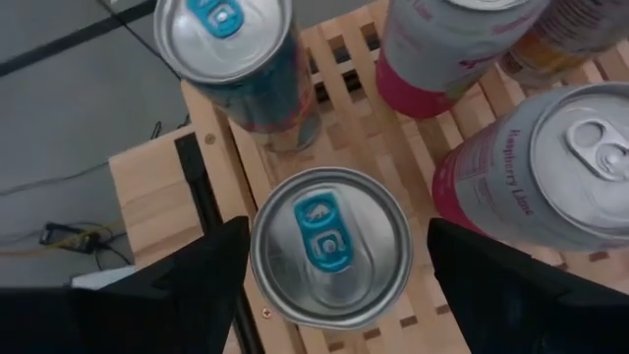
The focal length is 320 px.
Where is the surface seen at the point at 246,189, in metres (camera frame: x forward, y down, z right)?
(0.254, 0.007, -0.056)

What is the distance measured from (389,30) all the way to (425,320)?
19.0 centimetres

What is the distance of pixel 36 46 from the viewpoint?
1485 mm

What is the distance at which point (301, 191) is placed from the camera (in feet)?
0.350

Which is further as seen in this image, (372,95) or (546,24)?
(372,95)

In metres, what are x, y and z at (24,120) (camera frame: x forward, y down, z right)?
(1.442, -0.273, -1.339)

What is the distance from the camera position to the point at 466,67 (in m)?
0.148

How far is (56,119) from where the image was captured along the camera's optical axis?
1422mm

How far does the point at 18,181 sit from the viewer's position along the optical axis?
4.624 ft

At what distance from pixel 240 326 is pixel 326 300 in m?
0.328

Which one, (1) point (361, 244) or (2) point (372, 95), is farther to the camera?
(2) point (372, 95)

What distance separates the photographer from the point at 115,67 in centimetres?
141.8

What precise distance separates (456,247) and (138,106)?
1.567 meters

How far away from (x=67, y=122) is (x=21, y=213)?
1.465 feet

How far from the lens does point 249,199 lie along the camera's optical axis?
0.828 ft

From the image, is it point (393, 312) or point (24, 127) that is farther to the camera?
point (24, 127)

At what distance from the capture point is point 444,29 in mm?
130

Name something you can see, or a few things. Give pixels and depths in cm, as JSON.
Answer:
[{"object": "blue-tabbed can", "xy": [331, 247], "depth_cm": 10.1}, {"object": "pink raspberry-lime can", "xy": [550, 167], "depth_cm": 11.3}]
